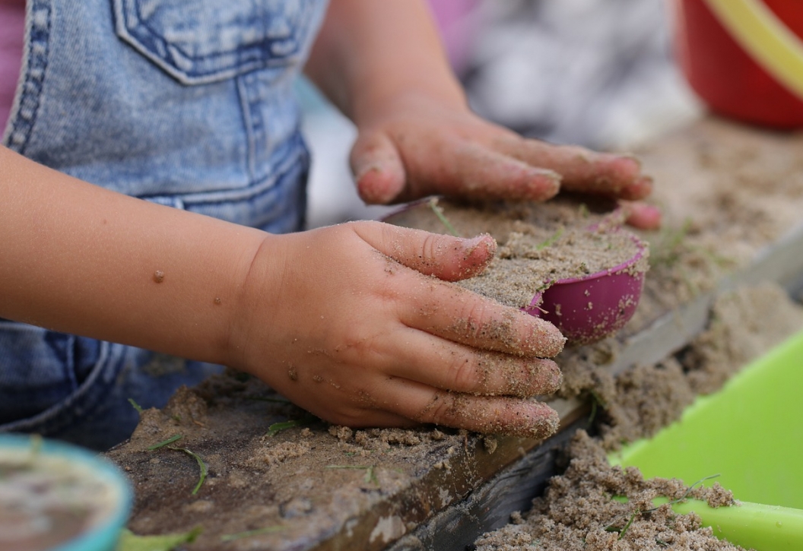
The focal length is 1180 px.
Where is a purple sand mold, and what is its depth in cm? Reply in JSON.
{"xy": [591, 301], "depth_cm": 38.1}
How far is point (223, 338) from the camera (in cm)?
36.9
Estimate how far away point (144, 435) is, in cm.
37.1
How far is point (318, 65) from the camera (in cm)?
56.9
